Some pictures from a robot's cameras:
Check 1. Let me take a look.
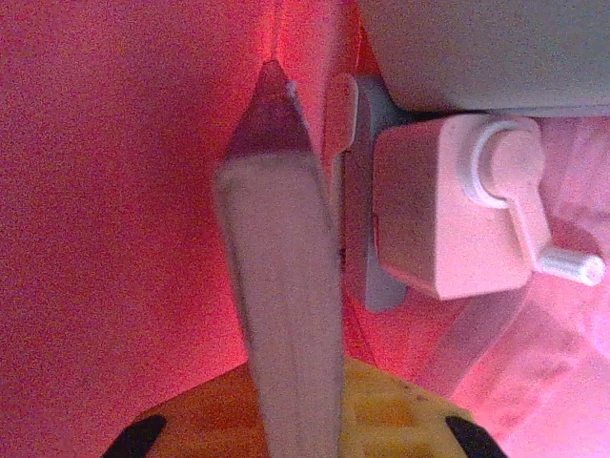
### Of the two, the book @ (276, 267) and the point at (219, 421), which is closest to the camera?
book @ (276, 267)

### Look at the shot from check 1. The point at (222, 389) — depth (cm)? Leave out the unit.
7.3

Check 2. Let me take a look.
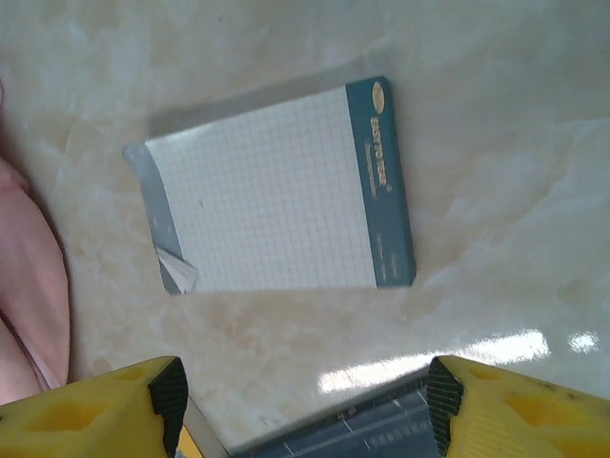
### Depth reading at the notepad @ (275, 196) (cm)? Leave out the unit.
18.5

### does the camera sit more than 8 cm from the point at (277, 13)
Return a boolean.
True

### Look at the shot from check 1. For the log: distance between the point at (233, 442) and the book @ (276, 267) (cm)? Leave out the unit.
3.3

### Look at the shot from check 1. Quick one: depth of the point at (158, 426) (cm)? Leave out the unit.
6.1

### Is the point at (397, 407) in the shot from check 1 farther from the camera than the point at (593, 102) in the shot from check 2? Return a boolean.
False

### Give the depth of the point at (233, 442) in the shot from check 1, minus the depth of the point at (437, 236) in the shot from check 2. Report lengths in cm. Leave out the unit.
-11.3

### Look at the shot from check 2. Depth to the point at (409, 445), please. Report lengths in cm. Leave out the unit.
19.3

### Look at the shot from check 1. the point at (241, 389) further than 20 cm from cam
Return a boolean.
False

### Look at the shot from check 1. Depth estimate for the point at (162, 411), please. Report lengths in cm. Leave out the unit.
6.5

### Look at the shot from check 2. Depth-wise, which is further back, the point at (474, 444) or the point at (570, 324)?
point at (570, 324)

